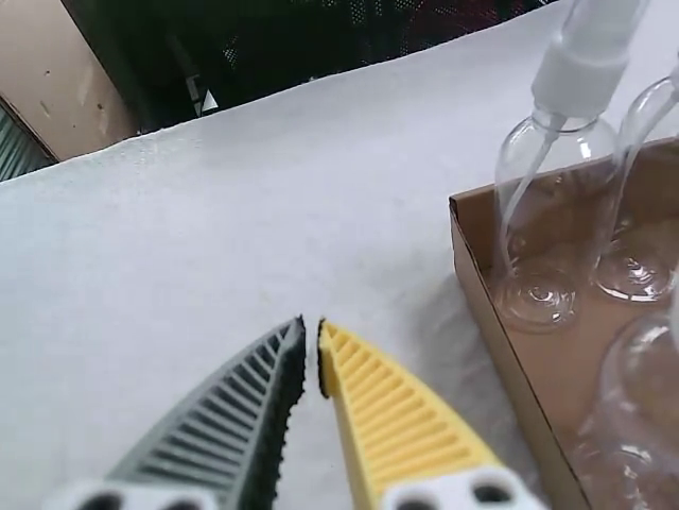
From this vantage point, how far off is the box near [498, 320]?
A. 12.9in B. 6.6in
B. 6.6in

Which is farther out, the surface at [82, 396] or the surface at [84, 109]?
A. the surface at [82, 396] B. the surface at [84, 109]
B. the surface at [84, 109]

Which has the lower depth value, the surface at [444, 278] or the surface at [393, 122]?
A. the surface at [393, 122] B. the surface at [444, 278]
B. the surface at [444, 278]

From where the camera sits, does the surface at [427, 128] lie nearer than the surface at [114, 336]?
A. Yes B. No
B. No

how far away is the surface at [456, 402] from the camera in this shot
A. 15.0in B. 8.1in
B. 8.1in

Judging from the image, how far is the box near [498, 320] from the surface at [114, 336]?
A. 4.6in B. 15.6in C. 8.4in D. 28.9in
C. 8.4in

